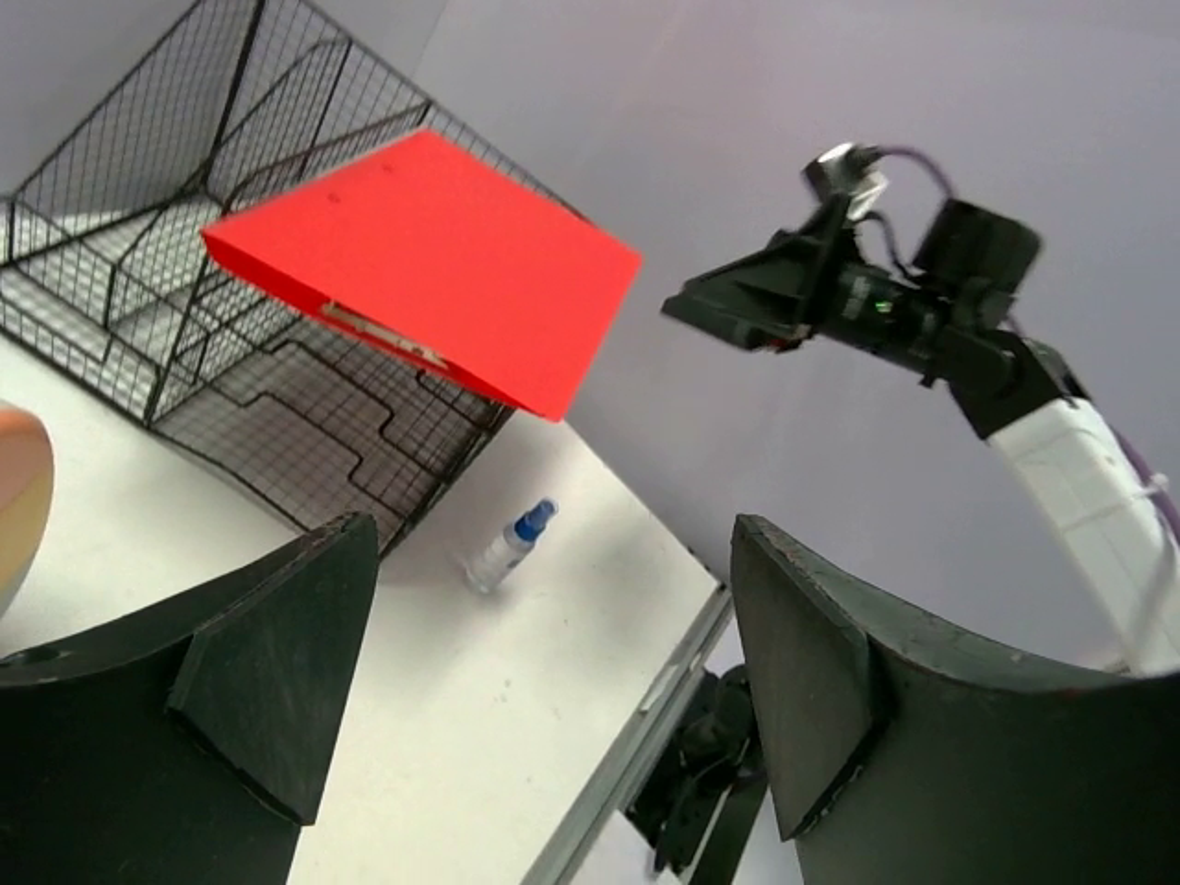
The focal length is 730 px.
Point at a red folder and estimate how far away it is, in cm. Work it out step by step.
Location: (434, 259)
Opposite edges: (297, 186), (602, 343)
Apparent size = √((602 − 297)² + (343 − 186)²) = 343 px
Physical size ≈ 24.5 cm
Depth = focal length × physical size / apparent size = 730 × 24.5 / 343 = 52.1 cm
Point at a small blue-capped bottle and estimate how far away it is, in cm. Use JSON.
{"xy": [509, 548], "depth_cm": 62.5}
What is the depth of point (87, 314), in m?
0.611
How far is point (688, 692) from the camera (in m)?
0.737
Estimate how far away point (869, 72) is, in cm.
67.2
